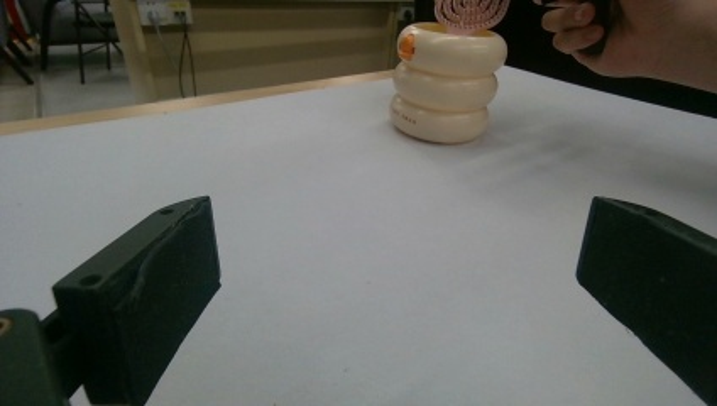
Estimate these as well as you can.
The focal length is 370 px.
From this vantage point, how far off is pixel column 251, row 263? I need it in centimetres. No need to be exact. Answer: 21
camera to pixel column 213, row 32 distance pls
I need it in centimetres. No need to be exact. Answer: 142
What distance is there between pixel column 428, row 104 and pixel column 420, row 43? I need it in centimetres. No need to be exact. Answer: 5
